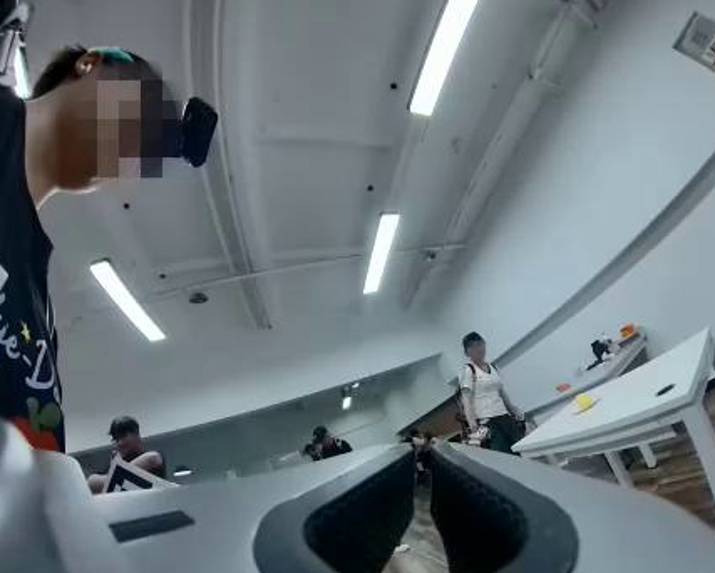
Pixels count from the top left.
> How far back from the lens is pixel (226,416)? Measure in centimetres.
About 325 cm.
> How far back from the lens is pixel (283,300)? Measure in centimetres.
About 379 cm.
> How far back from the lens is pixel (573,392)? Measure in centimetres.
About 127 cm.
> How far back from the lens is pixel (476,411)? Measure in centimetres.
About 167 cm.
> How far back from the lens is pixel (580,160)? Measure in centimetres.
About 166 cm.
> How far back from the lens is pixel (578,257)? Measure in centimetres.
About 184 cm.
